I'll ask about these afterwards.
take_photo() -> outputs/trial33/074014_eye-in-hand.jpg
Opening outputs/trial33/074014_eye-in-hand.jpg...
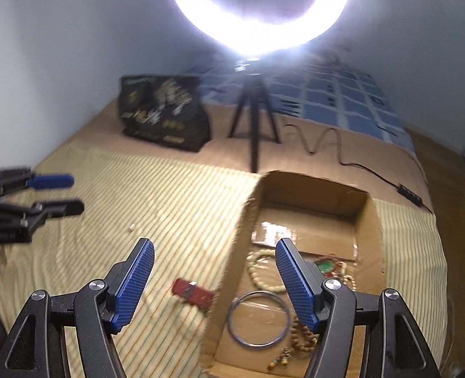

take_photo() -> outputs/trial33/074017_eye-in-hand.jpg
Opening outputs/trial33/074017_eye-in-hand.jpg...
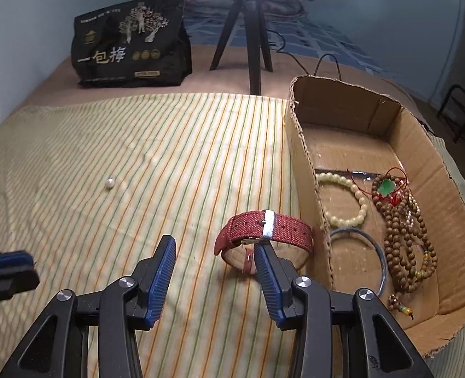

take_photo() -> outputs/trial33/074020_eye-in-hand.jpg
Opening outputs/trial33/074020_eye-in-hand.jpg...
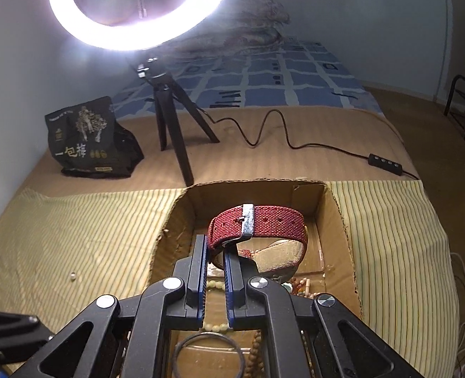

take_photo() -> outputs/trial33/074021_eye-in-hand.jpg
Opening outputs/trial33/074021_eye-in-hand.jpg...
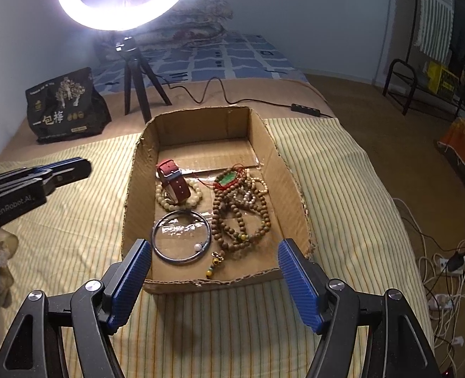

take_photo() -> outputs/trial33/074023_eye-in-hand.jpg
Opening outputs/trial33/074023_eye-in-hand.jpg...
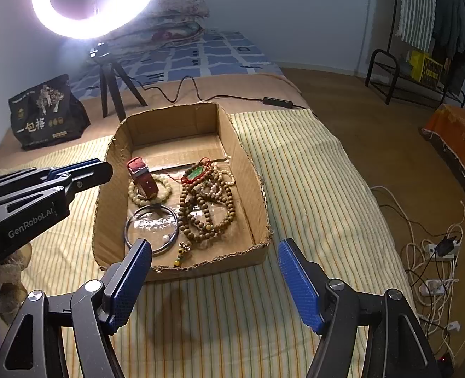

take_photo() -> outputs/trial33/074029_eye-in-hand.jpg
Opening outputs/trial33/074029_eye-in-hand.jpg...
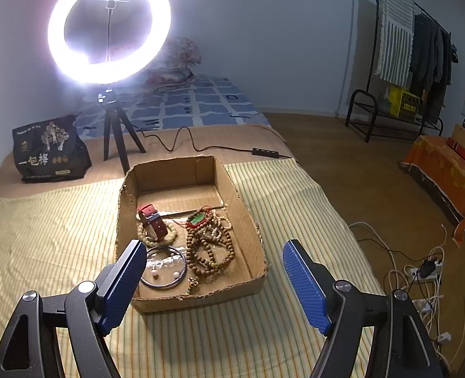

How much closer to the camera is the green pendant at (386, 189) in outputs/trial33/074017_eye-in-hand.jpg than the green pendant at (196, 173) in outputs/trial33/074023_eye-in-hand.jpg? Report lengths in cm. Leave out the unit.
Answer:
11.5
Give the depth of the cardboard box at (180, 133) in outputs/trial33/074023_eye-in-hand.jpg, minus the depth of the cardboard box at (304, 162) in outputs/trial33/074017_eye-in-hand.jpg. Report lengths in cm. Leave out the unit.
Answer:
22.0
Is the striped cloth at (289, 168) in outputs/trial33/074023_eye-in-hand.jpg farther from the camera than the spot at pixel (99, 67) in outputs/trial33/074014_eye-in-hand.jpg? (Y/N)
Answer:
N
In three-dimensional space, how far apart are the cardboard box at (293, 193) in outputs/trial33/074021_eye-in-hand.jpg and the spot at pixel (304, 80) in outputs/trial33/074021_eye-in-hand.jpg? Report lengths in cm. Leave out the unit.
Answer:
54.9
